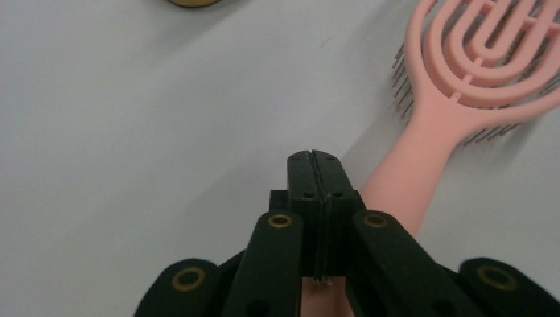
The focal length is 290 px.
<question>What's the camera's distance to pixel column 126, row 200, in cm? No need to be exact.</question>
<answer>about 13cm</answer>
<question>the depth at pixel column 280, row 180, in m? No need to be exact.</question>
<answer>about 0.13m</answer>
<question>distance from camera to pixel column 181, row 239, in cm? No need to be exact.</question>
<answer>about 12cm</answer>
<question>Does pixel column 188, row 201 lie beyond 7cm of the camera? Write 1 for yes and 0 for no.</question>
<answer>1</answer>
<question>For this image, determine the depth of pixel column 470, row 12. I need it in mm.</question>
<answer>about 112mm</answer>
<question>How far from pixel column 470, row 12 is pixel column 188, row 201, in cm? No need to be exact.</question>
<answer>about 14cm</answer>
